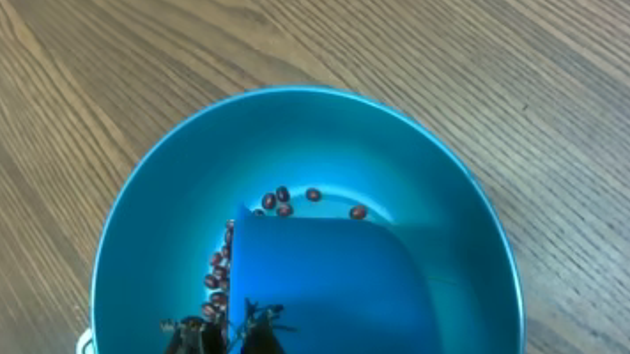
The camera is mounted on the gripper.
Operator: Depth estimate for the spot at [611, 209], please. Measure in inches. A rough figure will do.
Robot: The camera is 12 inches from the spot at [611, 209].
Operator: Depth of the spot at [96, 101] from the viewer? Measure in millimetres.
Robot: I'd say 370 millimetres.
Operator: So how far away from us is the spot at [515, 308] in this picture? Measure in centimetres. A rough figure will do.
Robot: I'd say 20 centimetres.
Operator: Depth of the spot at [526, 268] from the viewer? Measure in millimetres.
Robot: It's 299 millimetres away.
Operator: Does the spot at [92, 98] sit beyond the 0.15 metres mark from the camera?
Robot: yep
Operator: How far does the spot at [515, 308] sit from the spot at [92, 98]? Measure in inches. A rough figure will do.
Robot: Roughly 11 inches in a straight line.
